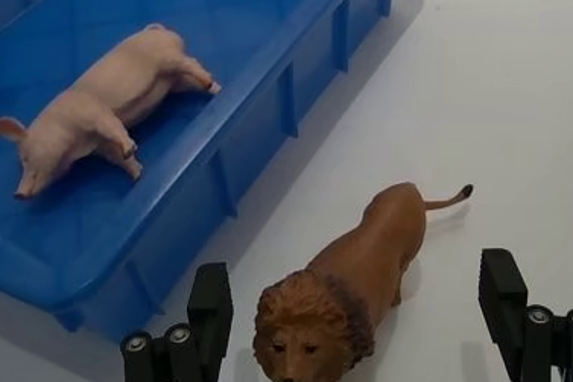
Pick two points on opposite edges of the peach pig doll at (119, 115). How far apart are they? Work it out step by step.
Physical size ≈ 8.5 cm
Edge pixels: (20, 179), (201, 64)
Size in pixels = √((201 - 20)² + (179 - 64)²) = 214 px
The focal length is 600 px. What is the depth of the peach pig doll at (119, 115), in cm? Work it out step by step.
Depth = focal length · physical size / size in pixels = 600 · 8.5 / 214 = 23.8 cm
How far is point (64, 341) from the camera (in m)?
0.212
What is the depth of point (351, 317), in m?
0.161
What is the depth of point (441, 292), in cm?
23.1
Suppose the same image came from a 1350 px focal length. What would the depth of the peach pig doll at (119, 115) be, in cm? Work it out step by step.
Depth = focal length · physical size / size in pixels = 1350 · 8.5 / 214 = 53.6 cm
